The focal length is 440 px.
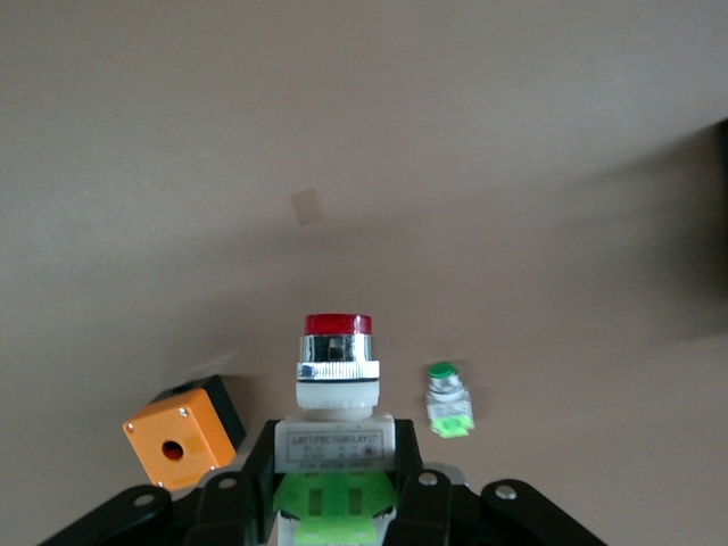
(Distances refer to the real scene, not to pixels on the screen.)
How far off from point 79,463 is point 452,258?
18.51 inches

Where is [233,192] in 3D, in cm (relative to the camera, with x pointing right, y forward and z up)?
(-12.1, 40.0, 7.7)

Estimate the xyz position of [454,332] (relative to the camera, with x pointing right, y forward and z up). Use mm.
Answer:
(81, 411, -51)

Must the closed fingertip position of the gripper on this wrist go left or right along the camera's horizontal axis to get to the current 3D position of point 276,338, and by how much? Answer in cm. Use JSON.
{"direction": "left", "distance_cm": 7.8}

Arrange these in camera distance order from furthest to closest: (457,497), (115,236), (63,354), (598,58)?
(63,354) → (115,236) → (598,58) → (457,497)

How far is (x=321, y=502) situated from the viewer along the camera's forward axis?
5.45 inches

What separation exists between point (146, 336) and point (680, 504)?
0.56m

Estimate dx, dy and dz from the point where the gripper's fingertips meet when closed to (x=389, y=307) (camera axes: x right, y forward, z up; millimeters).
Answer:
(31, 247, 35)

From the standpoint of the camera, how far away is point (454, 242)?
0.39 meters

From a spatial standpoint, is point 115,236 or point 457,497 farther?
point 115,236

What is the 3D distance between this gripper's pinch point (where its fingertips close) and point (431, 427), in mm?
266

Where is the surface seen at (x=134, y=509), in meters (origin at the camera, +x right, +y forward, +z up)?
(-0.055, 0.103, -0.055)

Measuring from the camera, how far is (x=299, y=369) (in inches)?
5.98

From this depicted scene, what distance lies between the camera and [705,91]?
1.125 feet

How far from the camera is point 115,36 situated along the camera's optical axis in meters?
0.38

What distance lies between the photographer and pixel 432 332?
0.41 m

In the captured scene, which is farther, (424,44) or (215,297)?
(215,297)

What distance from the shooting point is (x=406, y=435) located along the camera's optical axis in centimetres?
14.6

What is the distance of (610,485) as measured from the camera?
0.43 metres

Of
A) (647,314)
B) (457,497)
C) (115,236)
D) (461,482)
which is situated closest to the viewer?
(457,497)

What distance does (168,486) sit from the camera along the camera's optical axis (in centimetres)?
41.0

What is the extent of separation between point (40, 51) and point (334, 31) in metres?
0.26

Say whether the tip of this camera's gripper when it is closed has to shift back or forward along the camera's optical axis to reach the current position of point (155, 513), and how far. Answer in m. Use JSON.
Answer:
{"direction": "back", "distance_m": 0.060}

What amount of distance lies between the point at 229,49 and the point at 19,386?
16.48 inches

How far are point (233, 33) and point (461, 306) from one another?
0.31 meters

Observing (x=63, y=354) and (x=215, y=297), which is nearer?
(x=215, y=297)

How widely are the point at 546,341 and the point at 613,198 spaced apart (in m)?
0.14
